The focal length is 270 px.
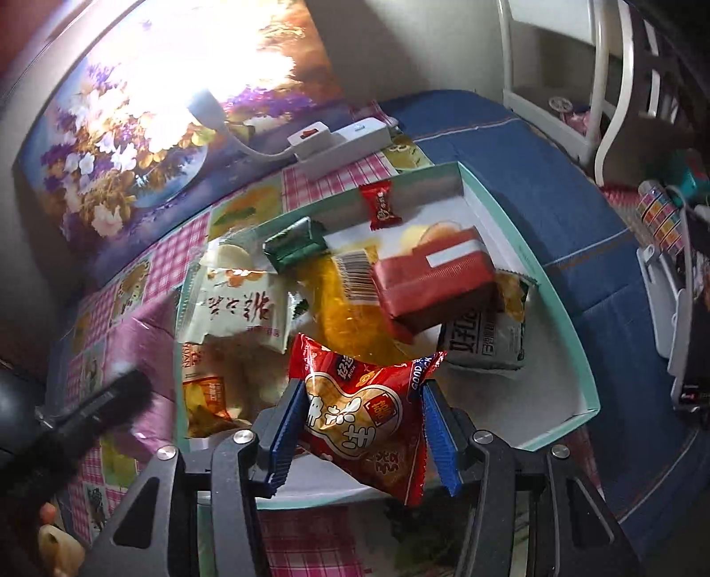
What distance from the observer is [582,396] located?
122mm

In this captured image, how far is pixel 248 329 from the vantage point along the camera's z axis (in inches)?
6.62

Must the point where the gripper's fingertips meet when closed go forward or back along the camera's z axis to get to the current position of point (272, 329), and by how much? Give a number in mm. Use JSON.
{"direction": "forward", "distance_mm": 43}

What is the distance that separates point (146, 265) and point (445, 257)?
17.52 inches

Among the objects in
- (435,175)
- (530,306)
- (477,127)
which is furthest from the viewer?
(477,127)

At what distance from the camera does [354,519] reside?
5.58 inches

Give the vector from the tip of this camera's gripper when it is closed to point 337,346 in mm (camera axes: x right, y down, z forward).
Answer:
(-14, -17, 24)

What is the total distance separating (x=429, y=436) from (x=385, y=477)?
28 mm

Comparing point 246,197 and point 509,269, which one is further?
point 246,197

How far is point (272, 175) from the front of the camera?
33.4 centimetres

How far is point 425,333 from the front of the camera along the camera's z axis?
0.18m

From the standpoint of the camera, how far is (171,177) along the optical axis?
11.75 inches

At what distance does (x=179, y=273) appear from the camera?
29.7 centimetres

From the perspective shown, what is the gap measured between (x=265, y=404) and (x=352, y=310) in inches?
3.49

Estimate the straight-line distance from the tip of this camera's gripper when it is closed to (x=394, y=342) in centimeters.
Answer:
3.6

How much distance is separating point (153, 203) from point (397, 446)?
1.530ft

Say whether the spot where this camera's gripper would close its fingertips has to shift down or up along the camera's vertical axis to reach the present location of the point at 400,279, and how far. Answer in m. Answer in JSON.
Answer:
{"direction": "up", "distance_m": 0.054}

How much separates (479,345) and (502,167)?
0.720ft

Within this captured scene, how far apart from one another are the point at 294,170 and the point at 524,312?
32.2 cm

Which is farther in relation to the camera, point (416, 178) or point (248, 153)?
point (248, 153)

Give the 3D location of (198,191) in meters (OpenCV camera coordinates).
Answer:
(-0.242, -0.182, 0.328)

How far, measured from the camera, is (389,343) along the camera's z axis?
15.4 centimetres

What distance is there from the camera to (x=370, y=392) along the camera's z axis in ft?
0.36

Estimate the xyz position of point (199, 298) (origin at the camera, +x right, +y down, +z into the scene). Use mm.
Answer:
(-121, -11, 180)

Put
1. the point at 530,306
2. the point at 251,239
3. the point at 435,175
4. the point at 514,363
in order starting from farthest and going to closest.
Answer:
the point at 251,239 > the point at 435,175 > the point at 530,306 > the point at 514,363

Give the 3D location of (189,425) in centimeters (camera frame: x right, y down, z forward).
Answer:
(-12.9, 8.6, 16.4)
